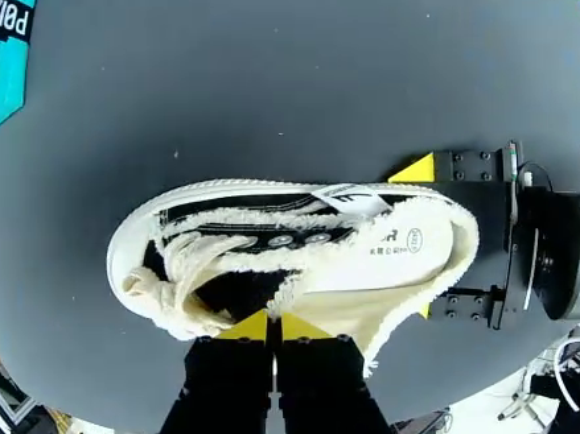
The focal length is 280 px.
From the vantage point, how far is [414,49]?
0.589 feet

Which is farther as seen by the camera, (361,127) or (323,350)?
(361,127)

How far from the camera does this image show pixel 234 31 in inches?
7.03

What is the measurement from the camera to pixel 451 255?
0.578ft

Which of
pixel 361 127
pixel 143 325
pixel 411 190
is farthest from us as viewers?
pixel 143 325

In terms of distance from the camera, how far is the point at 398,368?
0.232 m

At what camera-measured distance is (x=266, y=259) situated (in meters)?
0.109

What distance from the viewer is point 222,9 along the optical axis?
0.175 m

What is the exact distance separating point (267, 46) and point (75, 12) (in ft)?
0.746

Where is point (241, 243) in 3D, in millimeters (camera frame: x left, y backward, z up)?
(22, -122, -12)

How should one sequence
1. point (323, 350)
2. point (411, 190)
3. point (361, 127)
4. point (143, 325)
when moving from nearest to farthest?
point (323, 350), point (411, 190), point (361, 127), point (143, 325)

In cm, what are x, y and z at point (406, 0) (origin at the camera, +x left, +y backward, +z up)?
(-10.3, -17.0, 18.4)

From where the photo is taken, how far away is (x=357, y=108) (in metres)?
0.190

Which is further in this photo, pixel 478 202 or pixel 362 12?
pixel 478 202

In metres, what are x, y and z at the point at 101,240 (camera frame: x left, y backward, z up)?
(0.168, -0.209, -0.022)

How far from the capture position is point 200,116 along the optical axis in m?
0.191

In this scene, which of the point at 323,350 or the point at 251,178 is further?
the point at 251,178

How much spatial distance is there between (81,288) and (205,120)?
8.21 inches

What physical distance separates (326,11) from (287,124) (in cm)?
10.2

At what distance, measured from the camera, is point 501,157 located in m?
0.147

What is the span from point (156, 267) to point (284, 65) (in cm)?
16.4

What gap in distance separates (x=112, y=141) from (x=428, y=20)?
0.289m

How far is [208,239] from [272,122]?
0.104 metres
